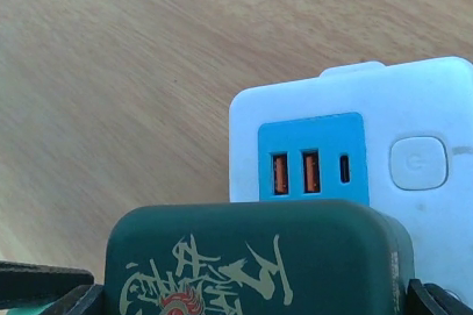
direct distance the dark green cube at [233, 273]–the button at [418, 164]: 7 cm
the blue USB panel at [313, 164] ↔ the strip at [432, 210] distance: 4 cm
